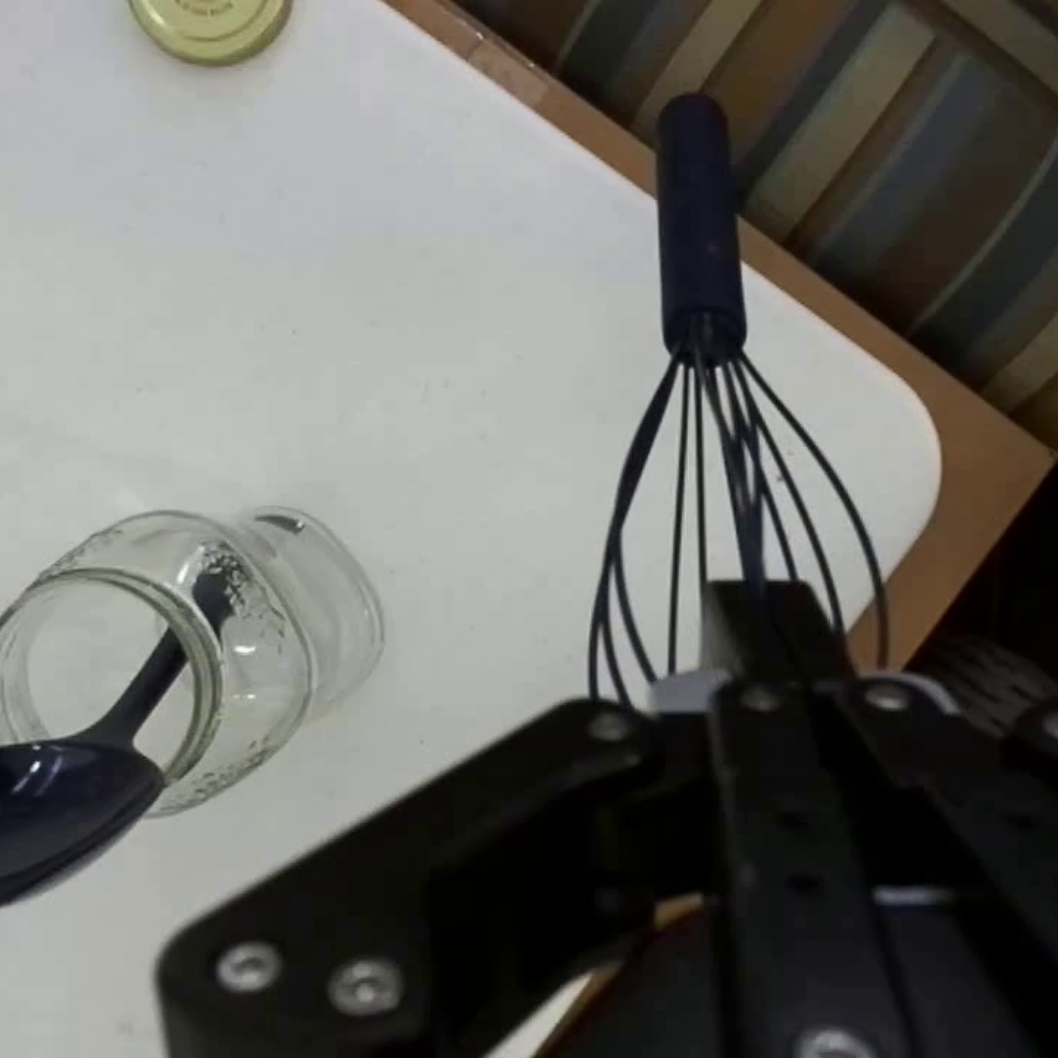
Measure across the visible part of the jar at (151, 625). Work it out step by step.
Actual span ≈ 7.9 cm
Endpoints: (84, 541), (261, 762)
Span in pixels = sqrt((261 - 84)^2 + (762 - 541)^2) = 283 px
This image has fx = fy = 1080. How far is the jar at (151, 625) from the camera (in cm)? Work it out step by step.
Depth = focal length * actual span / span in pixels = 1080 * 7.9 / 283 = 30.1 cm
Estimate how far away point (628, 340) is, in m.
0.448
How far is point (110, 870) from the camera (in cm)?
46.0
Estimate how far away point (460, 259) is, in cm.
45.0
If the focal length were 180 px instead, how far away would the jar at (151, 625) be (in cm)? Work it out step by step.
Depth = focal length * actual span / span in pixels = 180 * 7.9 / 283 = 5.0 cm
